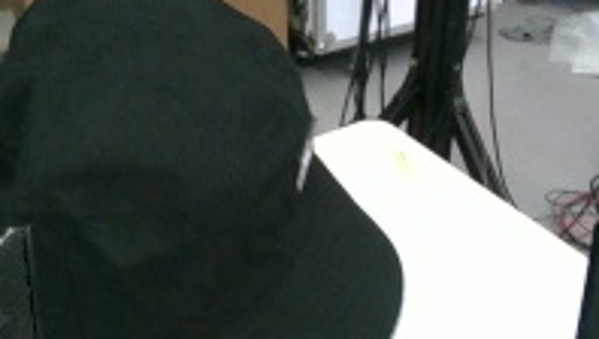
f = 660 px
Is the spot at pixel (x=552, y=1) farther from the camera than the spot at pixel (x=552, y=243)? yes
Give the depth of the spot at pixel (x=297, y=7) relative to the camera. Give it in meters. approximately 2.10m
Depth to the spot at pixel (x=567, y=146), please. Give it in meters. approximately 1.86m
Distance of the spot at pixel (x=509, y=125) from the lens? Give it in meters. approximately 1.97m
